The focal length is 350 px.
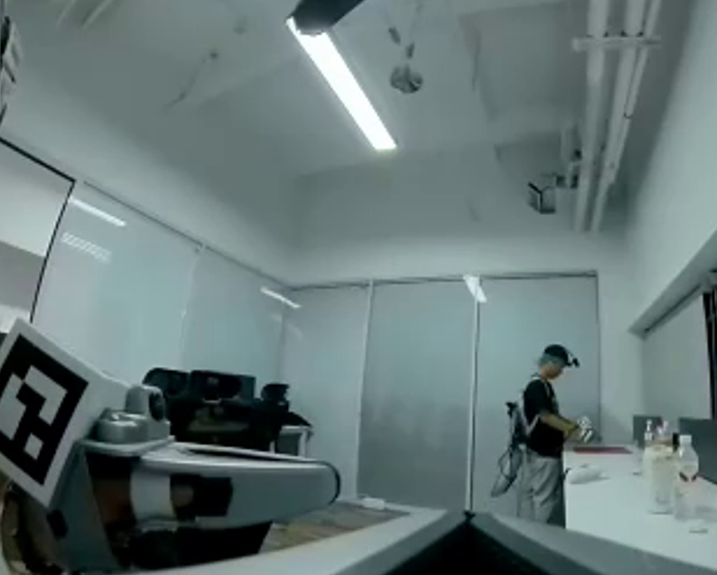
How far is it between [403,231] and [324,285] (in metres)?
1.066

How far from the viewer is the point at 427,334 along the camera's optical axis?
10.930 feet

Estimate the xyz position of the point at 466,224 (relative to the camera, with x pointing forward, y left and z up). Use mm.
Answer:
(3457, -1064, 660)

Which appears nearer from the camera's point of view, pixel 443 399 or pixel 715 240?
pixel 715 240

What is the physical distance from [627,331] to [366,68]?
121.80 inches

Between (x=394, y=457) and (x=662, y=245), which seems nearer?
(x=662, y=245)

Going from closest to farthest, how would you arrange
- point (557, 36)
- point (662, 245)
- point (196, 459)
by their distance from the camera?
point (196, 459), point (662, 245), point (557, 36)

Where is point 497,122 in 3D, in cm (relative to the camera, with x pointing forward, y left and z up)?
(287.5, -114.3, 151.5)

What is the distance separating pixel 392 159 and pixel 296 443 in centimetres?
314.3

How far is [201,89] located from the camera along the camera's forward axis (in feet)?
9.805

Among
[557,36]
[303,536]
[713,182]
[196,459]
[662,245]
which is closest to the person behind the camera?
[196,459]

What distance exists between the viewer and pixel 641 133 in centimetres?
195.6

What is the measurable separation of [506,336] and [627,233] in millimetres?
1493

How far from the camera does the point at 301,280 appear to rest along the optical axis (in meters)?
4.264

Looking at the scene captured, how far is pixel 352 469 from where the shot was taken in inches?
128.81

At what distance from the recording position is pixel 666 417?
1.636m

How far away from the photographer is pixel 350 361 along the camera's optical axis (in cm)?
364.1

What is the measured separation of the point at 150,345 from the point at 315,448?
1.854 metres

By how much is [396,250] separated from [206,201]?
196.0 cm

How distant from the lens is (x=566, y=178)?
8.820 ft

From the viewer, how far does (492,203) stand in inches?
133.45

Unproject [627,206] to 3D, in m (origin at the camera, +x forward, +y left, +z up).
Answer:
(2.531, -2.321, 0.828)

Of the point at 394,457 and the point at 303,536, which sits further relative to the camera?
the point at 394,457
